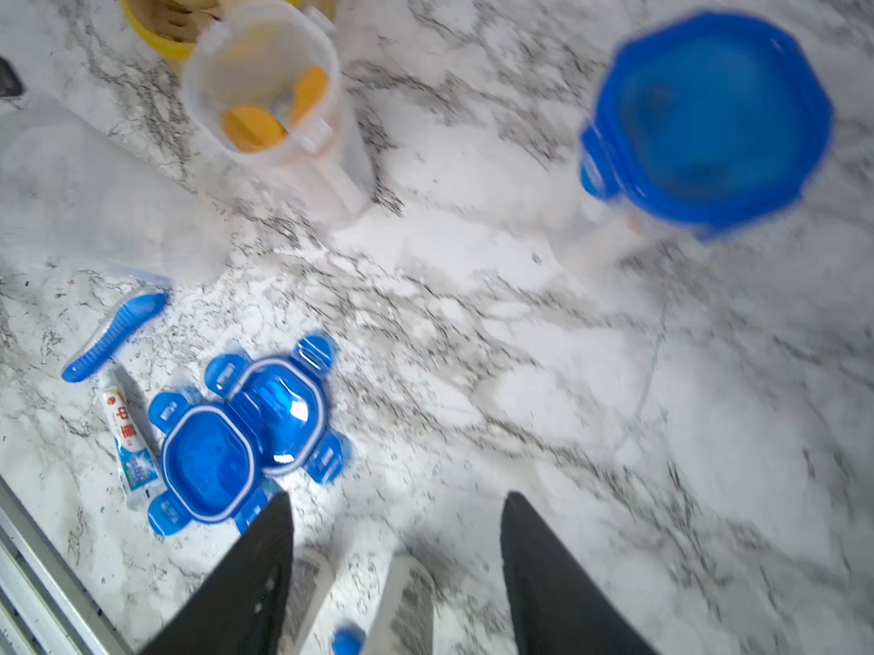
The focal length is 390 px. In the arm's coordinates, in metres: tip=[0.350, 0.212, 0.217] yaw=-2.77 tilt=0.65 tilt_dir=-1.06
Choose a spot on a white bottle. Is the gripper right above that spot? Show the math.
White bottle: at (403, 622)
Where the gripper would land: (429, 420)
Gap right in the picture ≈ -0.013 m
Gap up in the picture ≈ -0.094 m
Picture right, in the arm's axes = (cos(yaw), sin(yaw)) = (cos(-2.77), sin(-2.77)) = (-0.932, -0.363)
Picture up, in the arm's axes = (-sin(yaw), cos(yaw)) = (0.363, -0.932)
Move = gap right * picture right + gap up * picture up = -0.013 * (-0.932, -0.363) + (-0.094) * (0.363, -0.932) = (-0.022, 0.092) m
New position = tip + move = (0.350, 0.212) + (-0.022, 0.092) = (0.328, 0.304) m
Distance to move = sqrt((-0.022)^2 + 0.092^2) = 0.095 m
Lined up (within 0.02 m)? 0.095 >= 0.02, so no
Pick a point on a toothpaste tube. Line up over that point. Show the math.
Toothpaste tube: at (140, 475)
Where the gripper would land: (429, 420)
Gap right in the picture ≈ -0.229 m
Gap up in the picture ≈ -0.043 m
Picture right, in the arm's axes = (cos(yaw), sin(yaw)) = (cos(-2.77), sin(-2.77)) = (-0.932, -0.363)
Picture up, in the arm's axes = (-sin(yaw), cos(yaw)) = (0.363, -0.932)
Move = gap right * picture right + gap up * picture up = -0.229 * (-0.932, -0.363) + (-0.043) * (0.363, -0.932) = (0.198, 0.123) m
New position = tip + move = (0.350, 0.212) + (0.198, 0.123) = (0.548, 0.335) m
Distance to move = sqrt(0.198^2 + 0.123^2) = 0.233 m
Lined up already (within 0.02 m)? 0.233 >= 0.02, so no
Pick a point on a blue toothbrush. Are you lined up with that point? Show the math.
Blue toothbrush: at (144, 303)
Where the gripper would land: (429, 420)
Gap right in the picture ≈ -0.238 m
Gap up in the picture ≈ 0.085 m
Picture right, in the arm's axes = (cos(yaw), sin(yaw)) = (cos(-2.77), sin(-2.77)) = (-0.932, -0.363)
Picture up, in the arm's axes = (-sin(yaw), cos(yaw)) = (0.363, -0.932)
Move = gap right * picture right + gap up * picture up = -0.238 * (-0.932, -0.363) + 0.085 * (0.363, -0.932) = (0.253, 0.007) m
New position = tip + move = (0.350, 0.212) + (0.253, 0.007) = (0.603, 0.219) m
Distance to move = sqrt(0.253^2 + 0.007^2) = 0.253 m
Lined up (within 0.02 m)? 0.253 >= 0.02, so no
